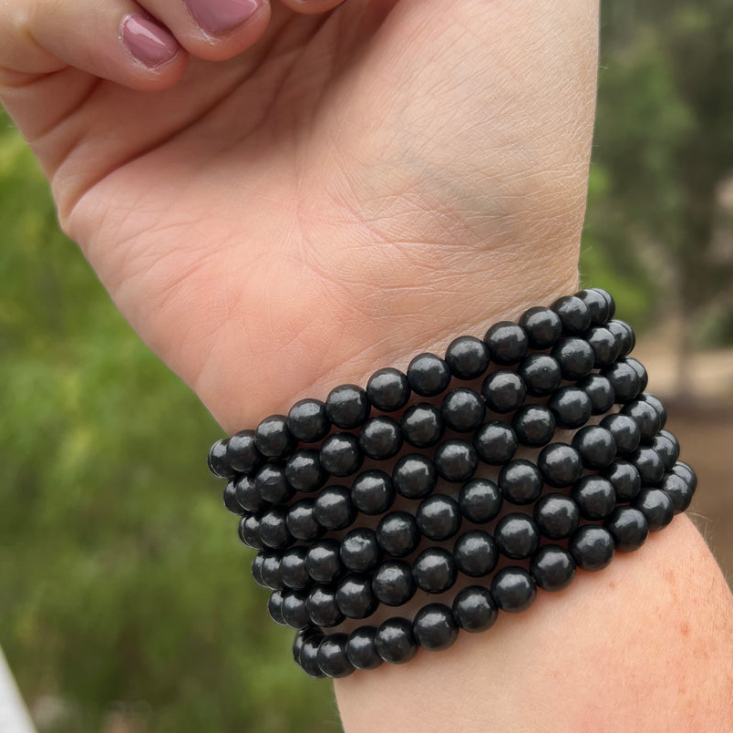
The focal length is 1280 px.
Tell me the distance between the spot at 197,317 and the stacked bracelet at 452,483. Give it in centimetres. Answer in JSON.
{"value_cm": 5.2}
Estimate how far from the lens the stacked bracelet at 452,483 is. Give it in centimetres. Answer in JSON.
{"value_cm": 19.2}
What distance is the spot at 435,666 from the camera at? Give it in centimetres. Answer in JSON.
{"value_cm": 18.2}
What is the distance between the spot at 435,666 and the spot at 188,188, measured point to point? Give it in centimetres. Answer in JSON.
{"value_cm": 9.2}
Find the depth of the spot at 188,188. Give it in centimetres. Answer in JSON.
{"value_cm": 21.9}
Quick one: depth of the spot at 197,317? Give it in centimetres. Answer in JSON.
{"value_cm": 21.0}
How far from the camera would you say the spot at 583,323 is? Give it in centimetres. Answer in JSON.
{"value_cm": 19.8}
